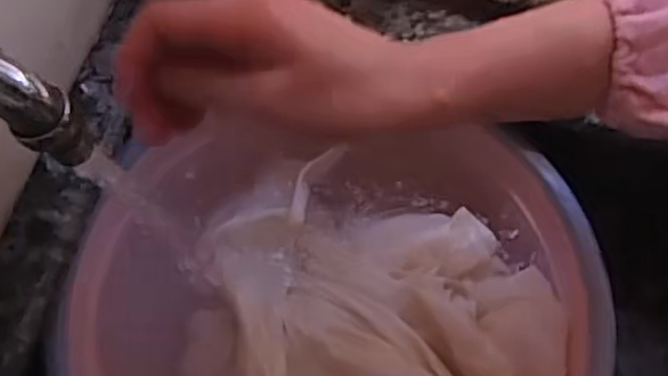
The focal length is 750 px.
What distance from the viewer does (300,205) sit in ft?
1.62

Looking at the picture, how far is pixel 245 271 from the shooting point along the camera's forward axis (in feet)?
1.59

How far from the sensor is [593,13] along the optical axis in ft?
1.03

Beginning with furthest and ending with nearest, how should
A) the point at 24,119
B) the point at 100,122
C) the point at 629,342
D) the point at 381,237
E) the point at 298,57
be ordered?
the point at 629,342 → the point at 381,237 → the point at 100,122 → the point at 298,57 → the point at 24,119

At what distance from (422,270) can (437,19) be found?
0.508 ft

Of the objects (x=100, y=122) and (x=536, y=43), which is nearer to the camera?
(x=536, y=43)

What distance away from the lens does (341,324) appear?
464 millimetres

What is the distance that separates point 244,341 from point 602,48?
0.28m

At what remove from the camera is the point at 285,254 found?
19.12 inches

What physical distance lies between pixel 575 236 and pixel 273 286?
19.1 centimetres

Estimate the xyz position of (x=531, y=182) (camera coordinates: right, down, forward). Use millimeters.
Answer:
(128, -3, 485)

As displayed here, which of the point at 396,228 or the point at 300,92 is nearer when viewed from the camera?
the point at 300,92

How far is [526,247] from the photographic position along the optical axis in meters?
0.49

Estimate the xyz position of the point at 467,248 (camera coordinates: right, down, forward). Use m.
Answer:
(0.085, 0.039, 0.475)

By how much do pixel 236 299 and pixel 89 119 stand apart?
5.70 inches

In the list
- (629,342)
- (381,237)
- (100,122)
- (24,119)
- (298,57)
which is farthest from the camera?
(629,342)

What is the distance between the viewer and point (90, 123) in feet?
1.41

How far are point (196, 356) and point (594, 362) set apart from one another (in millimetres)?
244

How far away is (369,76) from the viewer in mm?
299

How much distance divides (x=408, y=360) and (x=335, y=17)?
0.22 metres

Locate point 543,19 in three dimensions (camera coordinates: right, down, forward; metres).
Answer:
(0.088, -0.071, 0.319)

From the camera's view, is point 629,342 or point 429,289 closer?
point 429,289

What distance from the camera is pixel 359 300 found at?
46.9 cm
